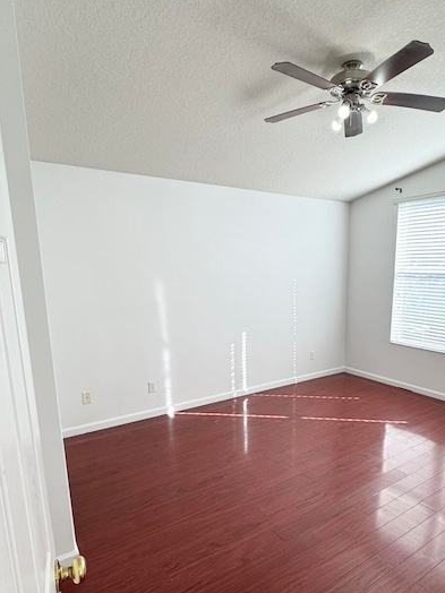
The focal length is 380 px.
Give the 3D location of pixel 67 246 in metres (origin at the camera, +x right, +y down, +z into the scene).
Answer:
(-1.25, -0.37, 3.45)

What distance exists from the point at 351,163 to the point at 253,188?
1.05 m

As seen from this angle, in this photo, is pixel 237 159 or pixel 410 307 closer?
pixel 237 159

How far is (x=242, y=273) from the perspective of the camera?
4.31 meters

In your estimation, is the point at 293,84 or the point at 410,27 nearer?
the point at 410,27

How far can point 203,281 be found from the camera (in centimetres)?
407

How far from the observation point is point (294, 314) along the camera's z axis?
185 inches

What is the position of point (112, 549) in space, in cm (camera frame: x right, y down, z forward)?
(-59, 139, 199)

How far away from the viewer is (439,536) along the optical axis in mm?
1862

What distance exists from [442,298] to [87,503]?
12.6ft

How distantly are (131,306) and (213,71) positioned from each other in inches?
82.7

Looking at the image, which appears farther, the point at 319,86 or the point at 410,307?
the point at 410,307

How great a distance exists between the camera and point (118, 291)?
366 centimetres

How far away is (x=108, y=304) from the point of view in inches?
143

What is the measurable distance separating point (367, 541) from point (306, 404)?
7.08ft

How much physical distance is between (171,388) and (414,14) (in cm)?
340

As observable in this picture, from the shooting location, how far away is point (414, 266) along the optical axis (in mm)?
4242

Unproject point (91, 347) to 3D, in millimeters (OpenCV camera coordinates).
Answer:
(-1146, 503, 3560)

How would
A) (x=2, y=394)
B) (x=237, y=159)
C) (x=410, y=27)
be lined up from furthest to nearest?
1. (x=237, y=159)
2. (x=410, y=27)
3. (x=2, y=394)

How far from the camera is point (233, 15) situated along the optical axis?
1.94 m

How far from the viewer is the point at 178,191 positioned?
3916 mm

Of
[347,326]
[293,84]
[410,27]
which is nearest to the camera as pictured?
[410,27]

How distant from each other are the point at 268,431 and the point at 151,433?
42.5 inches
